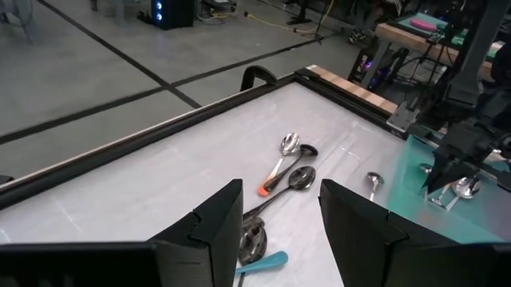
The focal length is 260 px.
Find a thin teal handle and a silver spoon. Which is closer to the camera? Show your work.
Thin teal handle: at (275, 260), depth ≈ 32.8 cm
Silver spoon: at (302, 176), depth ≈ 44.9 cm
Compare the depths: 32.8 < 44.9
Closer to the camera: thin teal handle
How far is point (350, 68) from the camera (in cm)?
327.0
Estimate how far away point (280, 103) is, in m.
0.648
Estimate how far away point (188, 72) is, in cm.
241.6
